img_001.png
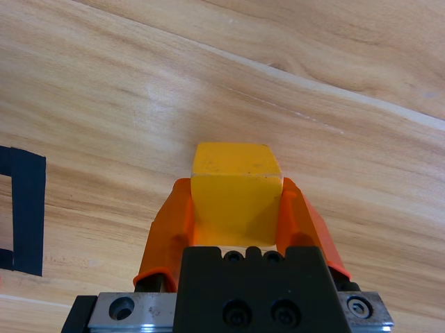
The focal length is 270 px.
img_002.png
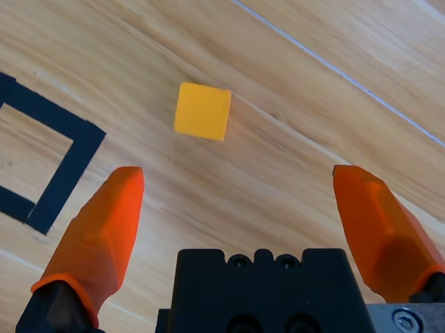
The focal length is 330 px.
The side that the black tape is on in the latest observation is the left.
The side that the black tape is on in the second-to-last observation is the left.
